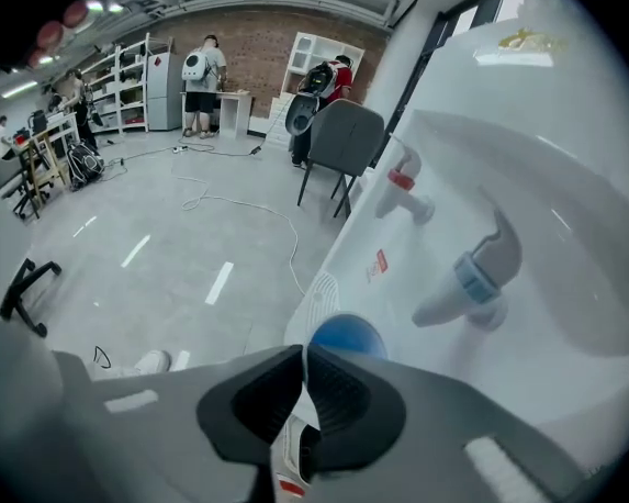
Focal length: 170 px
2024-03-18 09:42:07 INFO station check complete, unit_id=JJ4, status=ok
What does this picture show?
A gripper is beside a white water dispenser with a blue cup below its taps, in a large room with a shiny grey floor, a brick wall and several people in the background.

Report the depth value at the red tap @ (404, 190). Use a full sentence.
The depth of the red tap @ (404, 190) is 13.0 centimeters.

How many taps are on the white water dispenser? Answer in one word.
Two

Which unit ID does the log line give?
The log line gives the unit ID as JJ4.

